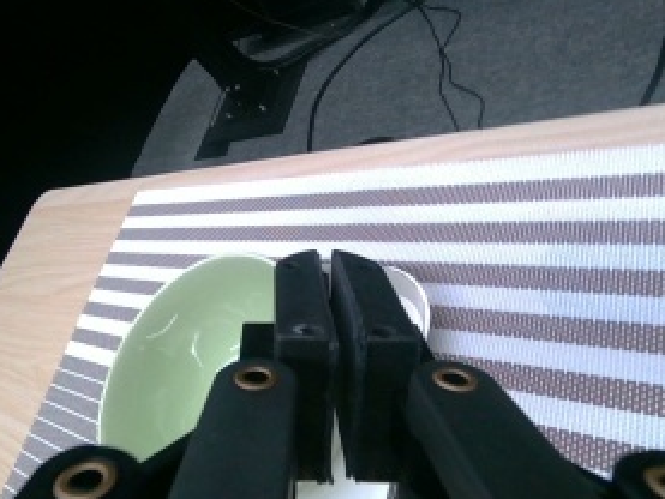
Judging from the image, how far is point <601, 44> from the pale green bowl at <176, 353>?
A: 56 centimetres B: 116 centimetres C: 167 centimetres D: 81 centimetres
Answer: B
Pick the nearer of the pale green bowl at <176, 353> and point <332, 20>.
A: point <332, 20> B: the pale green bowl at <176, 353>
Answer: B
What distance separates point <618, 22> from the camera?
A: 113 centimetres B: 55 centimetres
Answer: A
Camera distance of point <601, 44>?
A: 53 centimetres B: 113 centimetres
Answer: B
